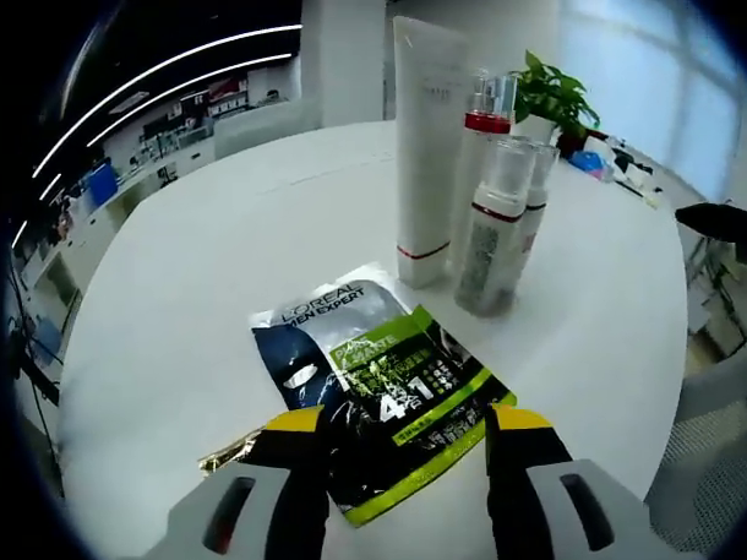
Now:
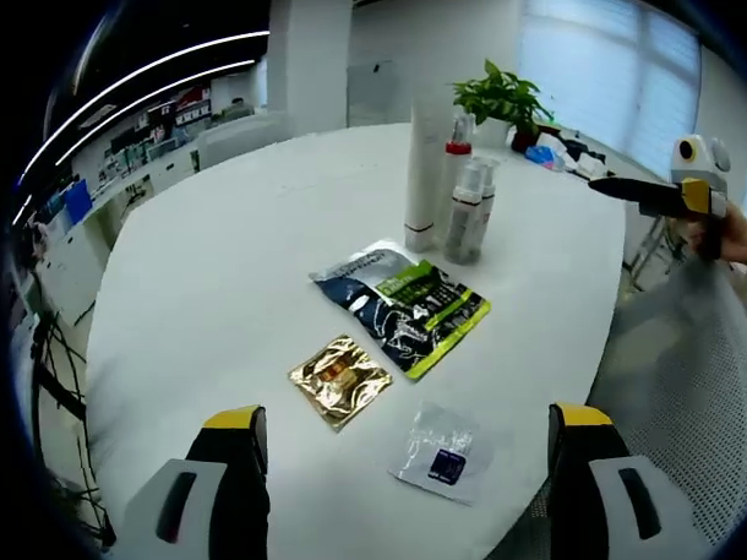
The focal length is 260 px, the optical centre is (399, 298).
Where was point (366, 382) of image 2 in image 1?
hidden
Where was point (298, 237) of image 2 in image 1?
[263, 252]
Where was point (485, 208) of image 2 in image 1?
[529, 227]
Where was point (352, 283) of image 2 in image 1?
[300, 339]
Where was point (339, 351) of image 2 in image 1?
hidden
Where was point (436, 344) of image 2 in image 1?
[407, 473]
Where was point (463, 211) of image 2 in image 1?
[490, 229]
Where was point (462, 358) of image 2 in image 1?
[446, 499]
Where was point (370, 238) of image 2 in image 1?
[354, 261]
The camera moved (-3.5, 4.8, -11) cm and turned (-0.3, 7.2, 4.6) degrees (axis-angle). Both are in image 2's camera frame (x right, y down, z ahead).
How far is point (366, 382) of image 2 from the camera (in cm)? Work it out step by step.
In image 1: hidden, so can't triangulate
Estimated depth ≈ 19.4 cm
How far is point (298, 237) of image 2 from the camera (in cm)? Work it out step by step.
In image 1: (263, 252)
Lens distortion: too large to triangulate
Estimated depth ≈ 33.2 cm
